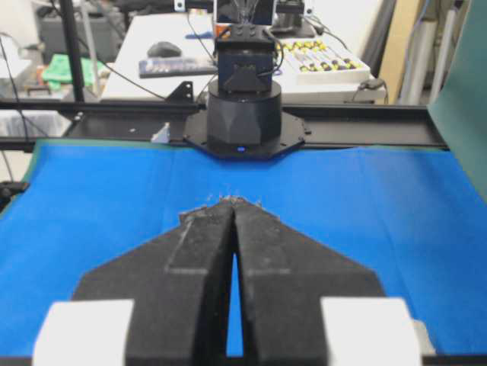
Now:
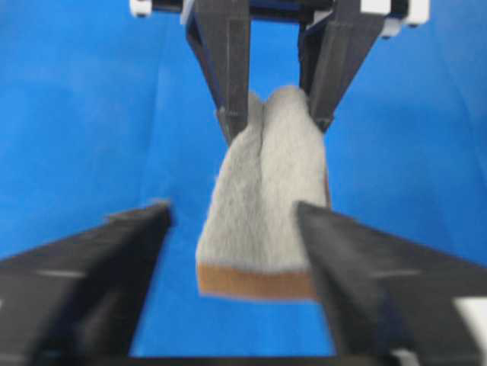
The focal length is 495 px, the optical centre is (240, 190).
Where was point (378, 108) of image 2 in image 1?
[326, 234]
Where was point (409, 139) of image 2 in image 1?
[348, 254]
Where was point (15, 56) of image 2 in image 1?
[55, 198]
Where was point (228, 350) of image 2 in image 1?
out of view
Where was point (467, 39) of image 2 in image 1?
[391, 190]
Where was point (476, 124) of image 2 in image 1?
[398, 245]
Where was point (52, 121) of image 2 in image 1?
[82, 242]
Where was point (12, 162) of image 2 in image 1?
[51, 269]
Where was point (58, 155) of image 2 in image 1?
[86, 264]
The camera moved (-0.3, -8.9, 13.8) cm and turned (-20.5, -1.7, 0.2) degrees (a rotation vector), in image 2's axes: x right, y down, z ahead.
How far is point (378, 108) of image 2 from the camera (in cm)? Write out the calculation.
In image 1: (326, 234)
Lens distortion: small
Without the rotation = (326, 234) rotated by (20.5, 1.7, -0.2) degrees = (344, 53)
Parallax in y = 53 − 108 = -55 px
Pixels from centre = 53 − 190 = -137 px
Depth = (focal length × move down − pixels from centre × move ahead) ÷ parallax = (495 × (-8.9) − (-137) × 13.8) ÷ (-55) = (-4405.5 − (-1890.6)) ÷ (-55) = -2514.9 ÷ (-55) = 45.7 cm
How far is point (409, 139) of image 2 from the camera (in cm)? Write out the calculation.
In image 1: (348, 254)
Lens distortion: small
Without the rotation = (348, 254) rotated by (20.5, 1.7, -0.2) degrees = (366, 74)
Parallax in y = 74 − 139 = -65 px
Pixels from centre = 74 − 190 = -116 px
Depth = (focal length × move down − pixels from centre × move ahead) ÷ parallax = (495 × (-8.9) − (-116) × 13.8) ÷ (-65) = (-4405.5 − (-1600.8)) ÷ (-65) = -2804.7 ÷ (-65) = 43.1 cm
